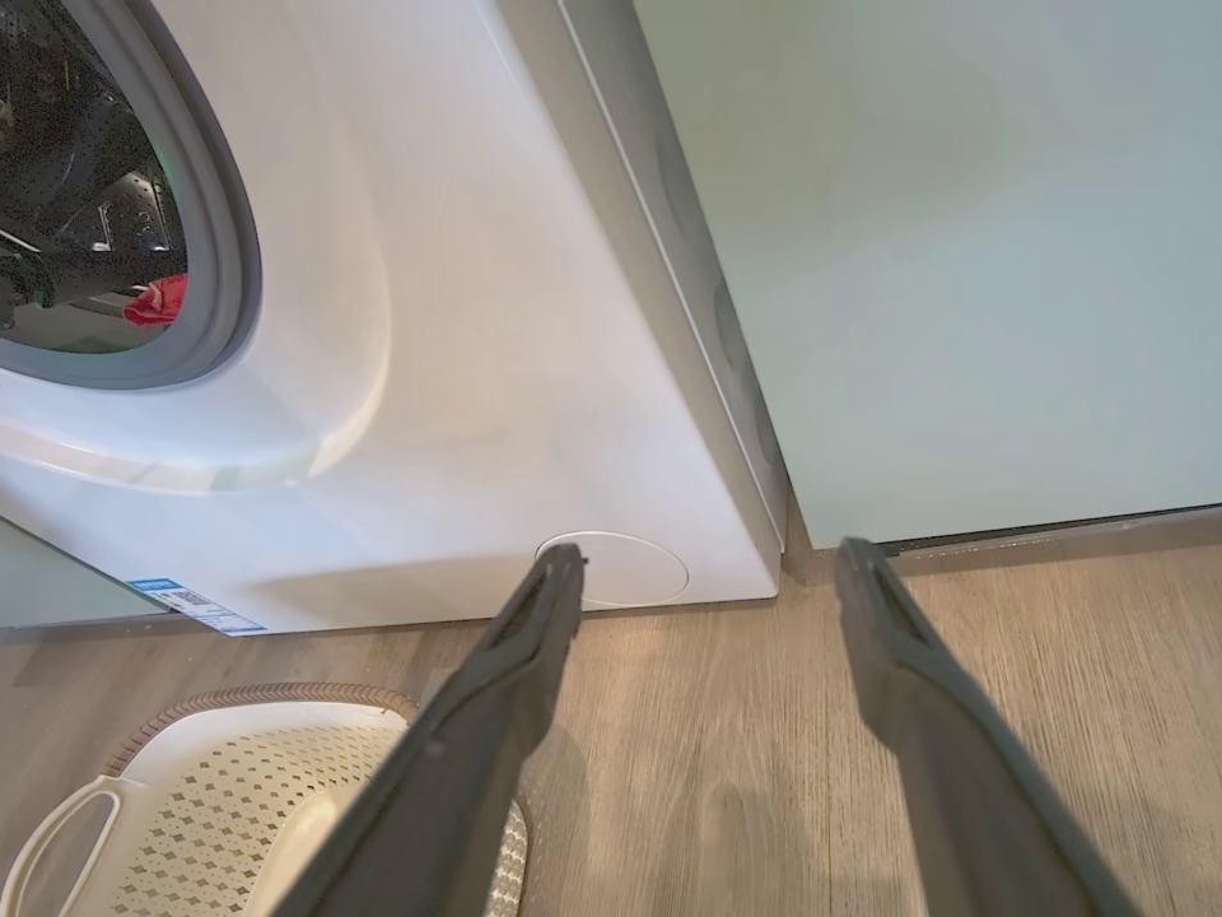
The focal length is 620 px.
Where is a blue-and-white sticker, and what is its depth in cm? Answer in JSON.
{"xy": [163, 590], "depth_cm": 57.4}
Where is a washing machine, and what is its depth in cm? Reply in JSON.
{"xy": [434, 390], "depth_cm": 31.8}
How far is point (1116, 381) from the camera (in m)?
0.288
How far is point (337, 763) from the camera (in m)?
0.470
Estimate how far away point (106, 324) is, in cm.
35.6
